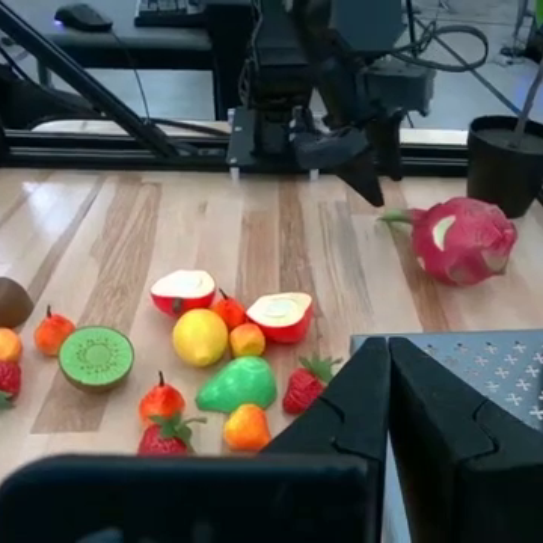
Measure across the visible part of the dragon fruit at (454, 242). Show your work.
Actual size ≈ 9.9 cm
Edge pixels: (413, 251), (515, 230)
Size in pixels = sqrt((515 - 413)^2 + (251 - 230)^2) = 104 px
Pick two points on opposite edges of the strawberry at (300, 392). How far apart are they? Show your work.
Actual size ≈ 4.6 cm
Edge pixels: (289, 412), (321, 359)
Size in pixels = sqrt((321 - 289)^2 + (412 - 359)^2) = 62 px
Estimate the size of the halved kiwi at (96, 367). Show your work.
Actual size ≈ 5.0 cm
Edge pixels: (96, 326), (96, 391)
Size in pixels = 391 - 326 = 65 px
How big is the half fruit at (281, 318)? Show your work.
Actual size ≈ 5.4 cm
Edge pixels: (248, 318), (311, 318)
Size in pixels = 311 - 248 = 63 px
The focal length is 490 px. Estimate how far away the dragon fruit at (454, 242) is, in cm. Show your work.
Distance from the camera = focal length * actual size / size in pixels = 490 * 9.9 / 104 = 46.6 cm
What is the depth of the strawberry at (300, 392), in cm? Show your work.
Distance from the camera = focal length * actual size / size in pixels = 490 * 4.6 / 62 = 36.4 cm
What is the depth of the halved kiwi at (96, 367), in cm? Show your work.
Distance from the camera = focal length * actual size / size in pixels = 490 * 5.0 / 65 = 37.7 cm
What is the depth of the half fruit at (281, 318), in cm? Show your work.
Distance from the camera = focal length * actual size / size in pixels = 490 * 5.4 / 63 = 42.0 cm
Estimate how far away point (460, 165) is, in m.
0.71
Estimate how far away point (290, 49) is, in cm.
58.4
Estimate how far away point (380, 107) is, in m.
0.48
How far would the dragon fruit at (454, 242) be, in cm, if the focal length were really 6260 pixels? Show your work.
Distance from the camera = focal length * actual size / size in pixels = 6260 * 9.9 / 104 = 595.9 cm
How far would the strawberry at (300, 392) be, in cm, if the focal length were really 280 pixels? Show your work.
Distance from the camera = focal length * actual size / size in pixels = 280 * 4.6 / 62 = 20.8 cm
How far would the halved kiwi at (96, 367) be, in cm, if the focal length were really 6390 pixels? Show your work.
Distance from the camera = focal length * actual size / size in pixels = 6390 * 5.0 / 65 = 491.5 cm
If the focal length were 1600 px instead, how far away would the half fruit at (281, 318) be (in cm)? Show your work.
Distance from the camera = focal length * actual size / size in pixels = 1600 * 5.4 / 63 = 137.1 cm
